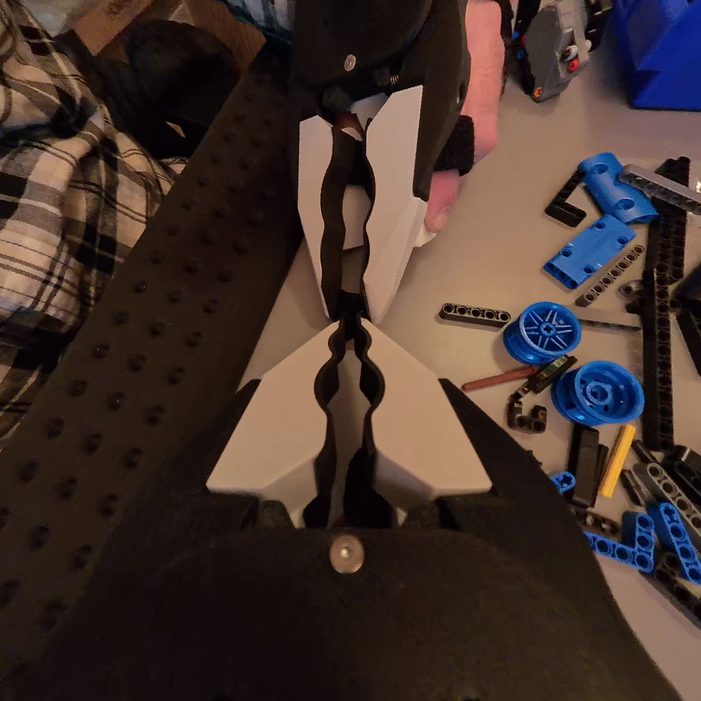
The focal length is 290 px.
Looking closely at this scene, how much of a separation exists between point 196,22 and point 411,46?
599mm

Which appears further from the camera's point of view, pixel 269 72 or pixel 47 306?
pixel 269 72

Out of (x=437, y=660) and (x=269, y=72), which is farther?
(x=269, y=72)

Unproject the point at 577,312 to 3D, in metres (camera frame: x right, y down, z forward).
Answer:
(0.130, -0.022, 0.169)

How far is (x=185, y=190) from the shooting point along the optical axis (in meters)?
0.200

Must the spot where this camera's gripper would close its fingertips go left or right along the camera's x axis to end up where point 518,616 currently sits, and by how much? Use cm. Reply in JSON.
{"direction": "right", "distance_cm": 2.4}

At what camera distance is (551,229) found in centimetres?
19.8

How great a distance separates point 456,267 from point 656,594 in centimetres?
18.6

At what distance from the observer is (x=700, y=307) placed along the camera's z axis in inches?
6.50

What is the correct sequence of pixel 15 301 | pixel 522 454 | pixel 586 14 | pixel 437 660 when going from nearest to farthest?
pixel 437 660
pixel 522 454
pixel 15 301
pixel 586 14

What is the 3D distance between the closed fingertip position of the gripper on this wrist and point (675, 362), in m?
0.182

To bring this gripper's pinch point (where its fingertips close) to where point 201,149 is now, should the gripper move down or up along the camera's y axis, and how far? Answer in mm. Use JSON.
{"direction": "up", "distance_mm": 130}

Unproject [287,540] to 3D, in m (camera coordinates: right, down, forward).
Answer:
(-0.011, 0.033, 0.051)

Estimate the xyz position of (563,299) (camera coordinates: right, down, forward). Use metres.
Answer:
(0.130, -0.031, 0.180)

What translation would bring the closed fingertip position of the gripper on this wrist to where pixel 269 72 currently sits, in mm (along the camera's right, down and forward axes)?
(-66, -211, 86)

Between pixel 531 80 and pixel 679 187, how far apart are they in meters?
0.138

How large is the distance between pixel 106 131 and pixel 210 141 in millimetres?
67

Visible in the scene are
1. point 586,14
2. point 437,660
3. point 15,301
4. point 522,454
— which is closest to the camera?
point 437,660

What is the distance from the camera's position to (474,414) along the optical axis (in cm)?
8.2

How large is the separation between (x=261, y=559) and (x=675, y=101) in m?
0.378

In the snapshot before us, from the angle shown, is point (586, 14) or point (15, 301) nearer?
point (15, 301)

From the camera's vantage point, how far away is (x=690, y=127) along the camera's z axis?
22.0 centimetres

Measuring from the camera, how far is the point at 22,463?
0.477 feet

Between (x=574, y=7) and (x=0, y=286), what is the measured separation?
0.382 meters

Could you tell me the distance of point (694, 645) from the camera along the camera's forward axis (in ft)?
0.407

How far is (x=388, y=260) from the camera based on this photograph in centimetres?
14.3

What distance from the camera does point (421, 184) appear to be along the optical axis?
0.126 m
